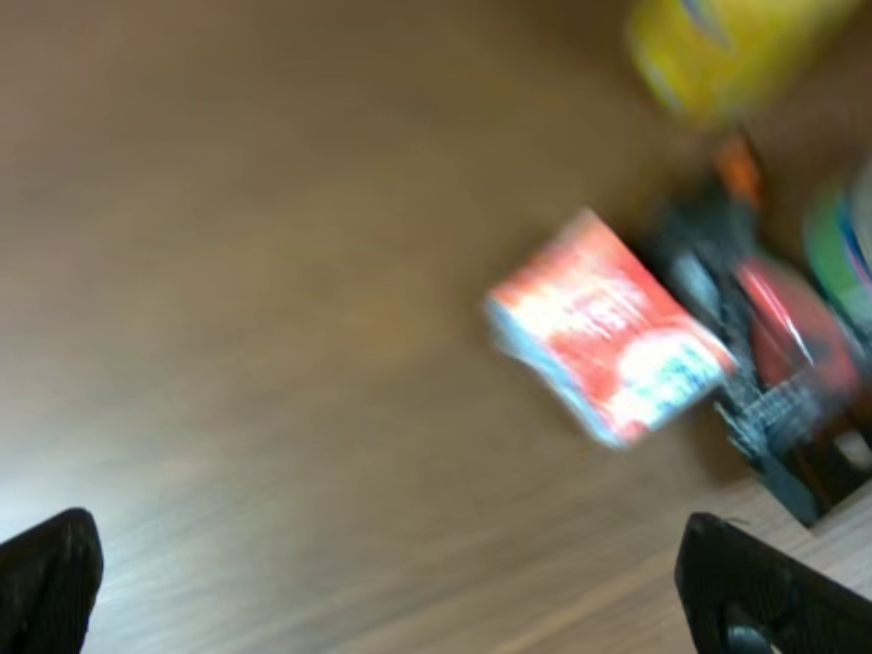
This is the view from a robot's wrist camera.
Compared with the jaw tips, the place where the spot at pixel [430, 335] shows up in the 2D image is higher.
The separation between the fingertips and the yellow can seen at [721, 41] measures 0.238m.
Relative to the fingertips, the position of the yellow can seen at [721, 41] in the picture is higher.
